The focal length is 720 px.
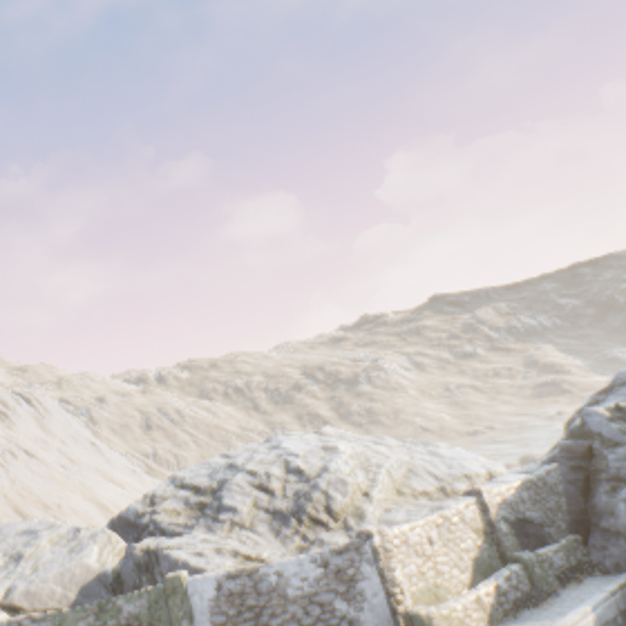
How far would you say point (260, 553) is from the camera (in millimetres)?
26944

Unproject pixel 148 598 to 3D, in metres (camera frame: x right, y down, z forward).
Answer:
(-5.24, 8.37, 22.86)

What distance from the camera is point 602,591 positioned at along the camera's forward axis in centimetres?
2456

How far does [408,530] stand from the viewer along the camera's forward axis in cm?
2402

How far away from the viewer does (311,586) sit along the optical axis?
74.1 feet

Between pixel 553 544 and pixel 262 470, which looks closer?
pixel 553 544

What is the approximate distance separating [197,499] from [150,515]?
2.33m

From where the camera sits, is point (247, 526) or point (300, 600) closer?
point (300, 600)

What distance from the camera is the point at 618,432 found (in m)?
28.4

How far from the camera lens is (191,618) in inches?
890

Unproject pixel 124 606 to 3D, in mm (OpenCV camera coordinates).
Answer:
(-6007, 8709, 22891)

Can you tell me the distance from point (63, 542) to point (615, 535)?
19.2 metres

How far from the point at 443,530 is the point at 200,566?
7784 mm

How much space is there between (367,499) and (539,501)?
6.13 meters

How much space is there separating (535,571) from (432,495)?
774cm

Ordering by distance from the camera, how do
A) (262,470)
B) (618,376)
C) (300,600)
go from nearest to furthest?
(300,600), (262,470), (618,376)

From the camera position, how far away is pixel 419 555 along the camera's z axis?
2400cm

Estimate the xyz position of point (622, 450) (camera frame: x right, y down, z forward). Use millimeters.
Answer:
(9570, 4080, 27679)

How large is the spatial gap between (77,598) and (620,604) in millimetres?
16719

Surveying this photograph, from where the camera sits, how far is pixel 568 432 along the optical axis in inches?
1236

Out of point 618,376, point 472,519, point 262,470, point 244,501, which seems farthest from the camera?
point 618,376

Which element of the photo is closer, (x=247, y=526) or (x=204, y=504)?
(x=247, y=526)

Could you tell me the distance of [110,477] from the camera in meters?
80.8
